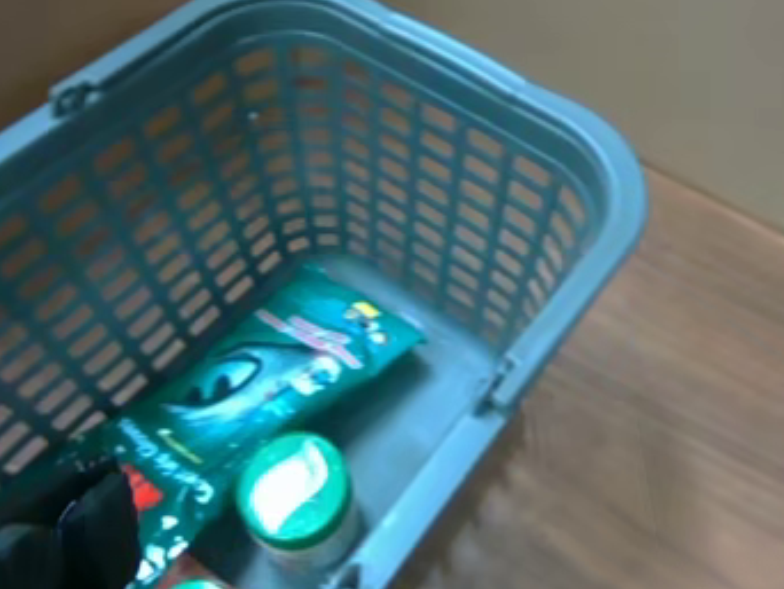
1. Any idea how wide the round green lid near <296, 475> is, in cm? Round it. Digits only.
6
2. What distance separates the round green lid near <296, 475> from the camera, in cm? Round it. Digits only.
43
